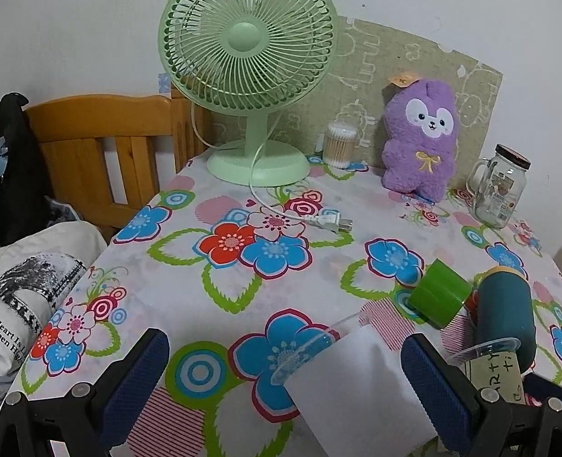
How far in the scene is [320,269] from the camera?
0.918ft

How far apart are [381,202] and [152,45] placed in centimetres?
54.4

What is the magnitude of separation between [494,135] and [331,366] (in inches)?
23.38

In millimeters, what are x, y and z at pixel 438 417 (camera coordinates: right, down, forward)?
(53, 61, 66)

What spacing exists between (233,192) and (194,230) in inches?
3.92

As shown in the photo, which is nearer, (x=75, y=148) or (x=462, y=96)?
(x=462, y=96)

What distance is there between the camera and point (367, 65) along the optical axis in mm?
433

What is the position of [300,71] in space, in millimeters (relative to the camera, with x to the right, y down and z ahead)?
(24, -193, 303)

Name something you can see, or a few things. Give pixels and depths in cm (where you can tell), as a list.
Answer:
- cotton swab jar [342,145]: 48.1 cm
- glass jar mug [501,193]
- purple plush toy [421,138]: 40.1 cm
- green desk fan [248,66]: 28.3 cm
- white sleeve [353,398]: 11.7 cm
- flowered tablecloth [189,279]: 25.3 cm

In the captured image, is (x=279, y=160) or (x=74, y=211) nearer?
(x=279, y=160)

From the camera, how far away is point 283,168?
0.426 m

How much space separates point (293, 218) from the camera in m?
0.346

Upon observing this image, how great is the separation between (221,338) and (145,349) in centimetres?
12.5

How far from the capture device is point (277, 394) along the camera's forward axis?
17.1cm

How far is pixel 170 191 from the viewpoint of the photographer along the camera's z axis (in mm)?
380

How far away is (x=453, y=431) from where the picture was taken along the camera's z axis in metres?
0.055

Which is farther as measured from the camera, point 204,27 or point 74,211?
point 74,211

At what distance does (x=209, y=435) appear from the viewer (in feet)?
0.461
